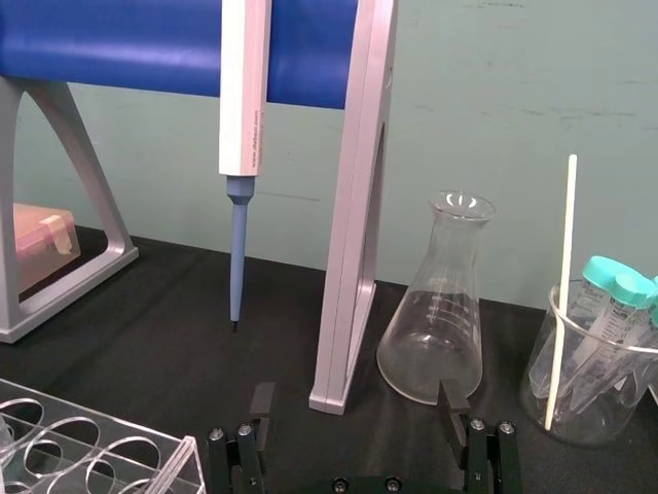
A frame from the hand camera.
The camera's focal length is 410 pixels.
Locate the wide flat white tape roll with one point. no wide flat white tape roll in view
